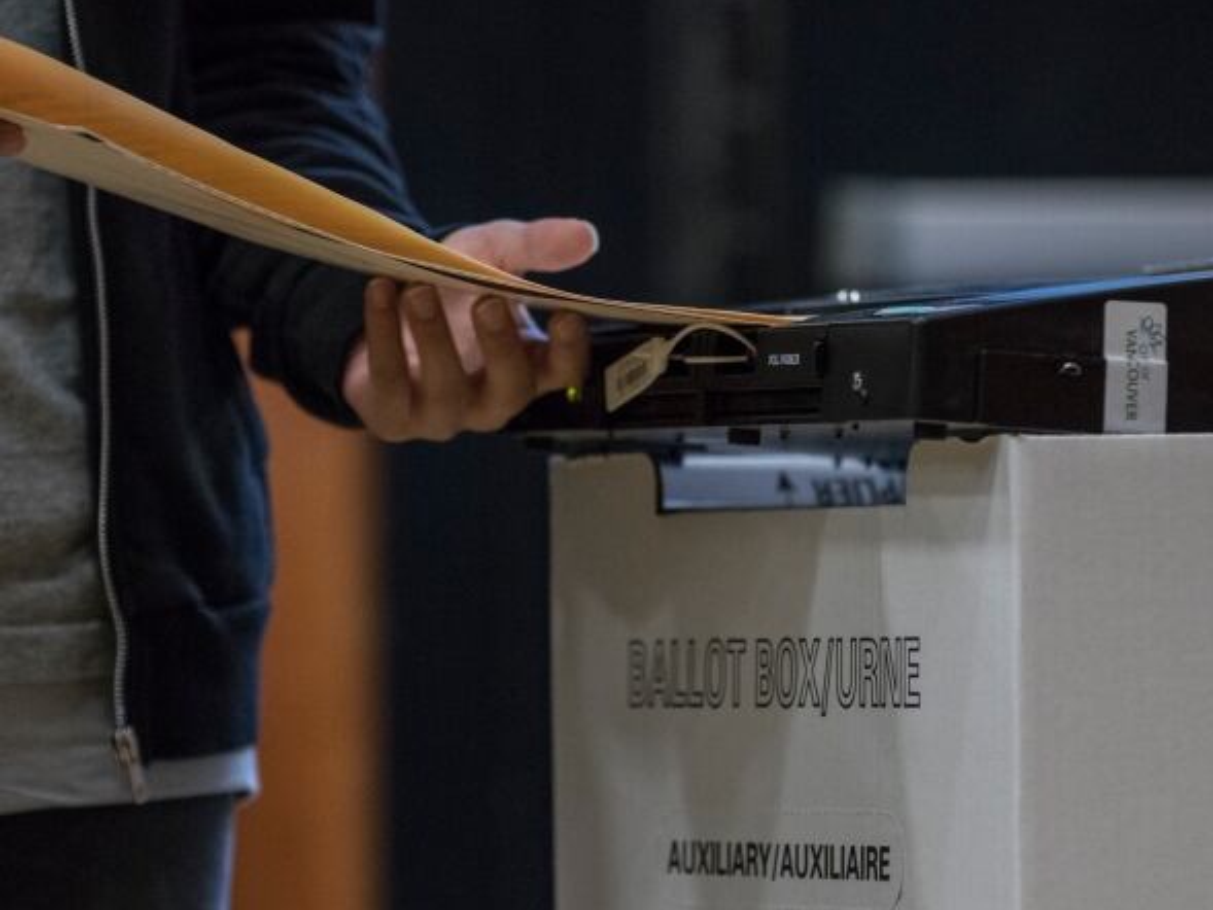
Okay, and how long is the small white label at <1133, 367>? Best guess, 0.2 ft.
How much distance separates the camera from the small white label at <1133, 367>? I'd estimate 4.6 ft.
Please check if the small white label at <1133, 367>'s width goes beyond 0.19 ft. Return a boolean. false
